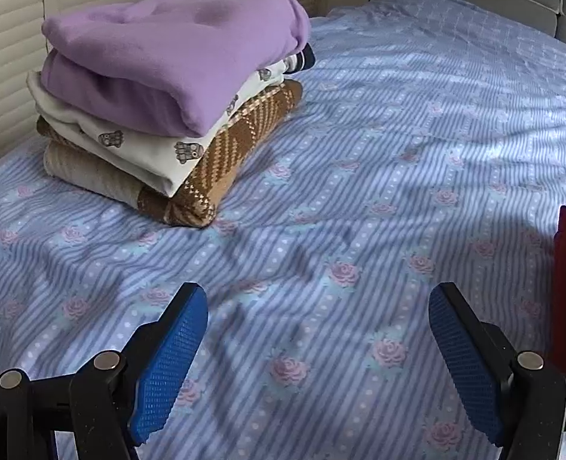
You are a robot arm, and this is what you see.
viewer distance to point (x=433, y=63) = 63.1 centimeters
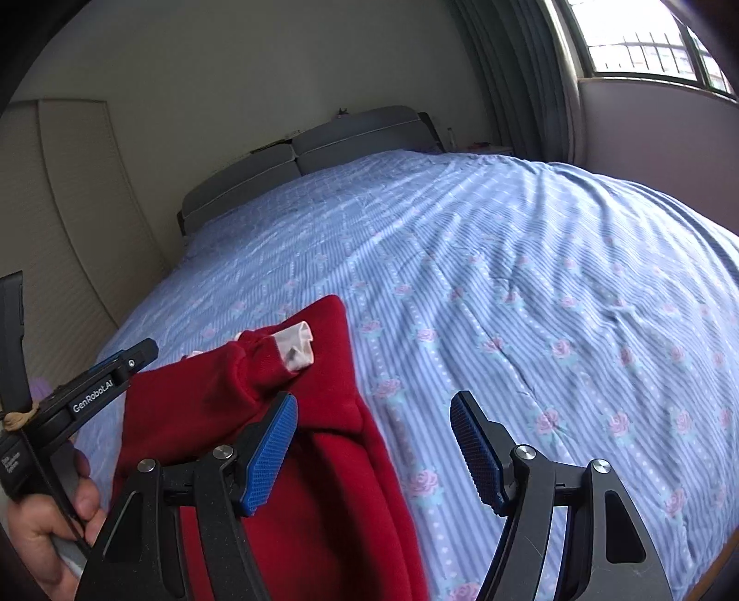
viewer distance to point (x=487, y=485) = 6.4 centimeters
